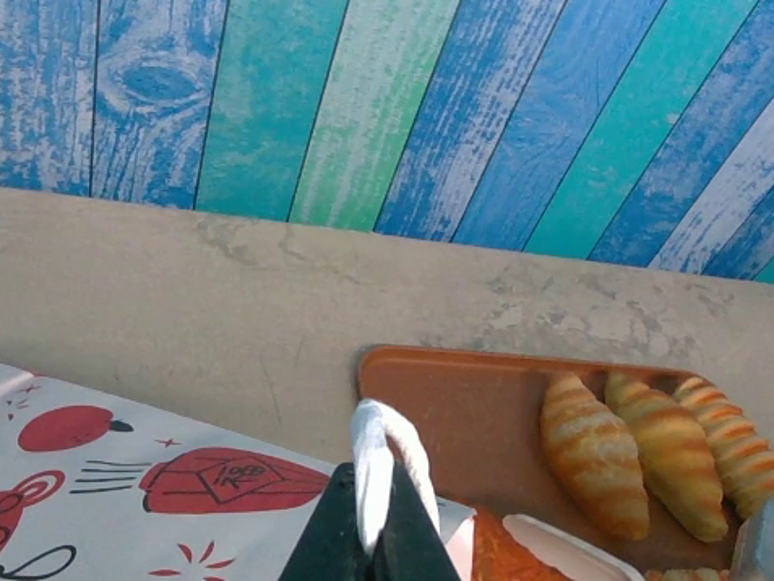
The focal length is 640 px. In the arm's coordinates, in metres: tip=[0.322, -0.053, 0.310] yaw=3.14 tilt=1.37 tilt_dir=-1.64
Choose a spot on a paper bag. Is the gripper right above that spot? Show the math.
Paper bag: at (38, 534)
Where the gripper would land: below the image
Error right in the image ≈ -0.077 m
Error up in the image ≈ 0.064 m
Image right, in the arm's axes = (cos(yaw), sin(yaw)) = (cos(3.14), sin(3.14)) = (-1.000, 0.002)
Image up, in the arm's axes = (-sin(yaw), cos(yaw)) = (-0.002, -1.000)
Move = error right × image right + error up × image up = -0.077 × (-1.000, 0.002) + 0.064 × (-0.002, -1.000) = (0.077, -0.064) m
Goal = tip + move = (0.322, -0.053) + (0.077, -0.064) = (0.399, -0.117) m
Distance to move = √(0.077² + (-0.064)²) = 0.100 m
Lined up (within 0.02 m)? 0.100 ≥ 0.02, so no
